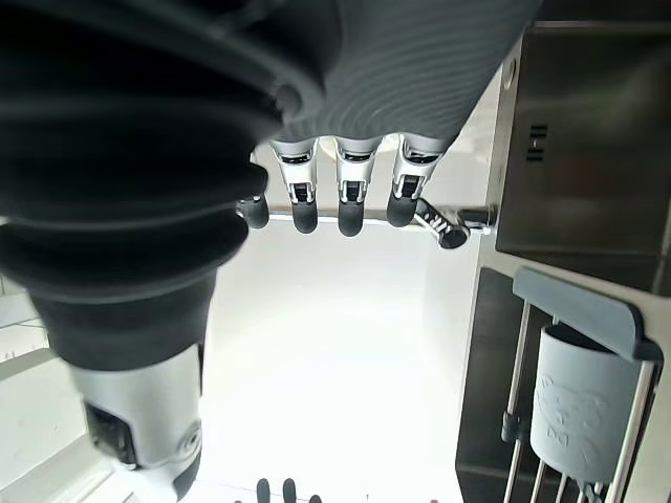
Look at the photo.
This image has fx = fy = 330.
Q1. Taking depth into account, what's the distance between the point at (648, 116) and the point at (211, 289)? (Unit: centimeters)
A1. 52.2 cm

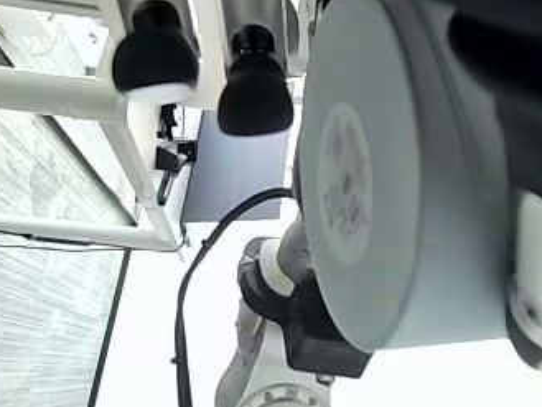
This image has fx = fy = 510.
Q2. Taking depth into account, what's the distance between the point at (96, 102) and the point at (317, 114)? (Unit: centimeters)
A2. 58.2 cm

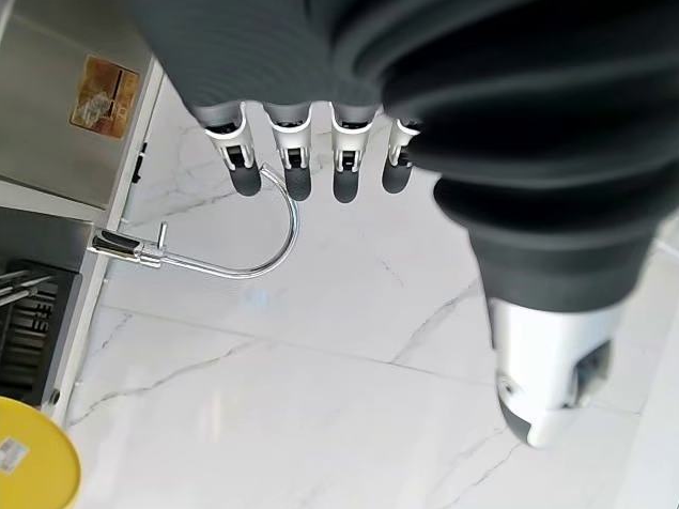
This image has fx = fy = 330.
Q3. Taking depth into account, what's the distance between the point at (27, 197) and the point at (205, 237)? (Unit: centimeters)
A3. 37.9 cm

